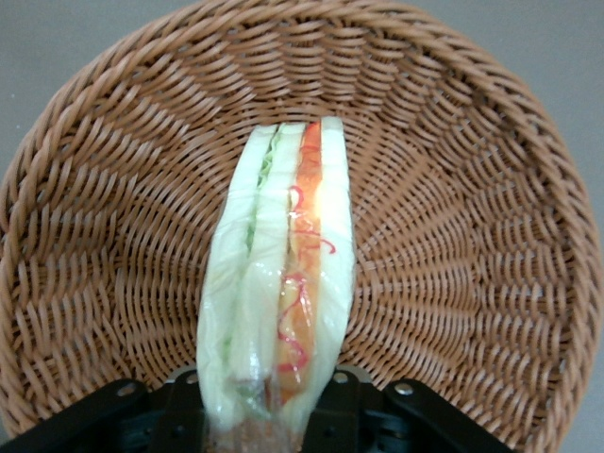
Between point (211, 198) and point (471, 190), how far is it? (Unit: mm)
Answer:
About 150 mm.
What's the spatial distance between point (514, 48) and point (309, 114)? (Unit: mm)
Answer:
About 142 mm.
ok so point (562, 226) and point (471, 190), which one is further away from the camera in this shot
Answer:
Point (471, 190).
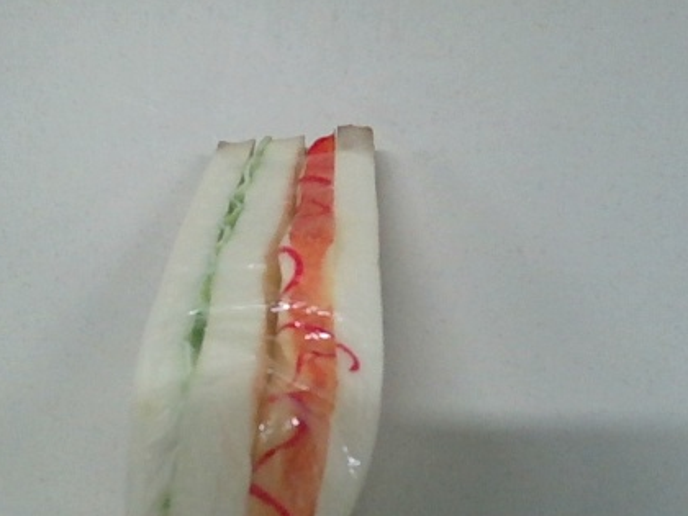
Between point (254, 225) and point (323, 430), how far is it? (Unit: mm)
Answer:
About 53 mm.
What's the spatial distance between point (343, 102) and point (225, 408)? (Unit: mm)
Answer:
About 126 mm.
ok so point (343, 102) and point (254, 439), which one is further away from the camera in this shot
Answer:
Point (343, 102).
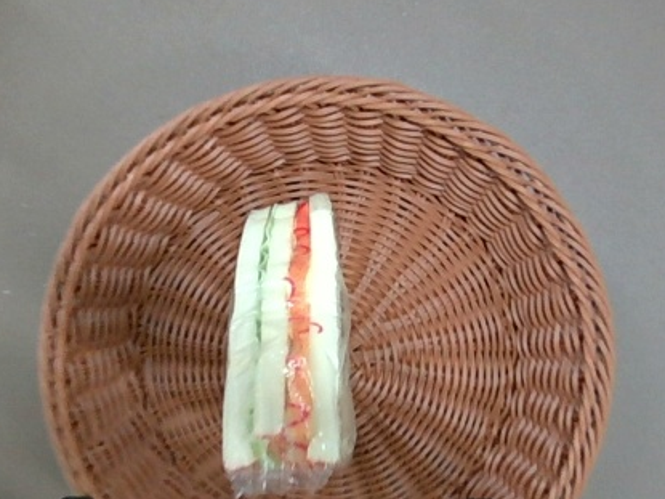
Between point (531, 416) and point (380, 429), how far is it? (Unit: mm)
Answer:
About 84 mm.
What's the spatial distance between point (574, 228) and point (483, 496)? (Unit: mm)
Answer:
About 157 mm.
